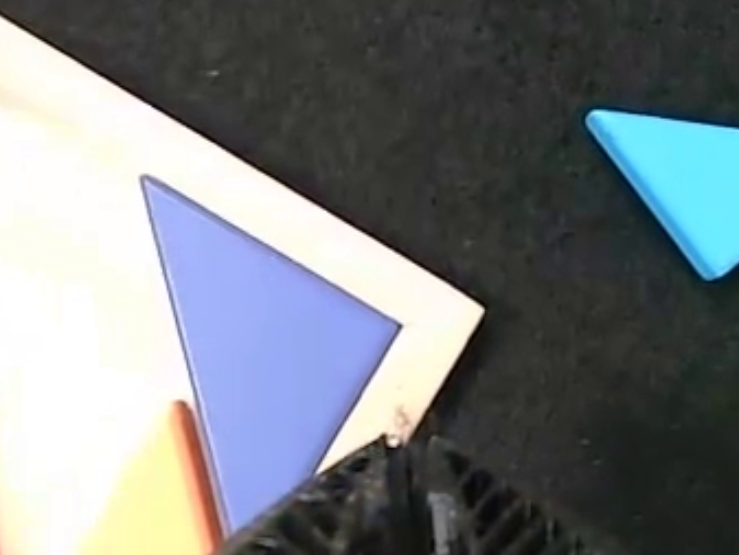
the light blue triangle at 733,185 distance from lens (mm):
154
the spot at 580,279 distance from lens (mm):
162
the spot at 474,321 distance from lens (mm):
157
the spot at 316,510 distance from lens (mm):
116
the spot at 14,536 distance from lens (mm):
167
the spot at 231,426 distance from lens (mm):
160
